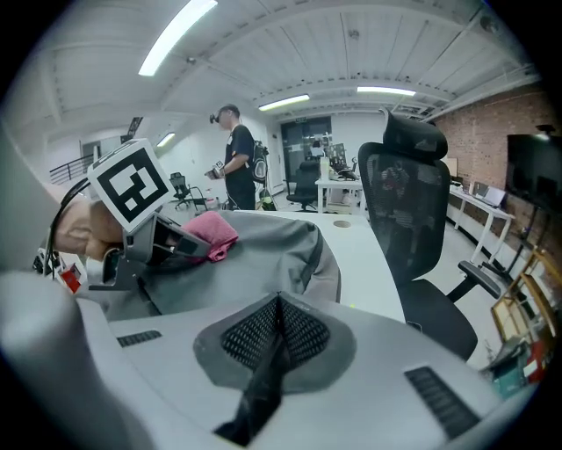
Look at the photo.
Prompt: If you stretched a string from the cloth at pixel column 211, row 233 straight to the backpack at pixel column 262, row 256, how long would it be in cm?
Response: 9.7 cm

Prompt: delta depth the surface at column 181, row 165 vs the backpack at pixel column 262, row 256 in cm?
Response: 343.3 cm

Prompt: In terms of distance to the camera, which is greater: the surface at column 194, row 126 or the cloth at pixel column 211, row 233?
Response: The surface at column 194, row 126

